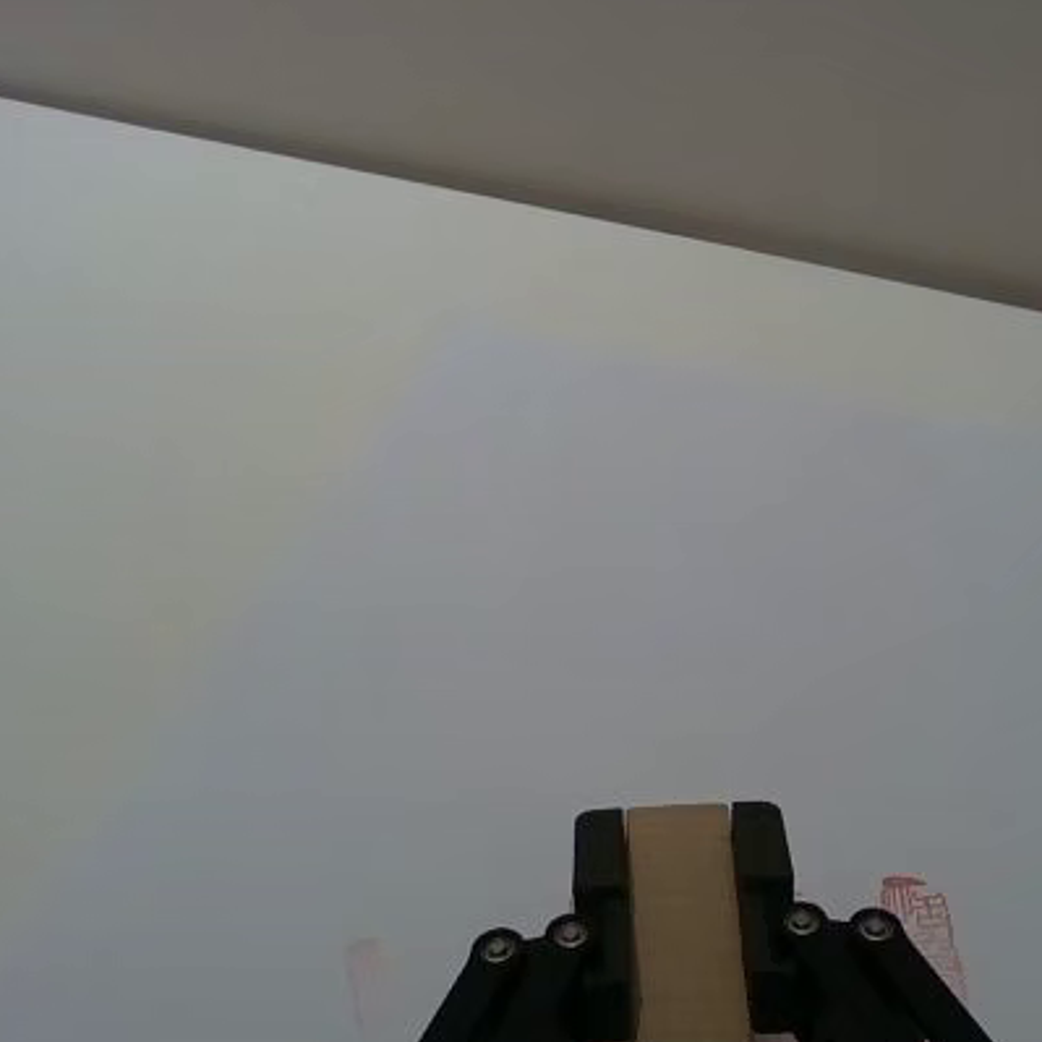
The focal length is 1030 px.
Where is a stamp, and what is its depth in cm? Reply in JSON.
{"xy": [680, 946], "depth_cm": 14.7}
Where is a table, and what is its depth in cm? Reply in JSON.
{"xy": [3, 319], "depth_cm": 27.8}
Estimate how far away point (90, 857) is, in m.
0.189
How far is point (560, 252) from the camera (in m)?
0.281
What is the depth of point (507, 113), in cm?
32.8
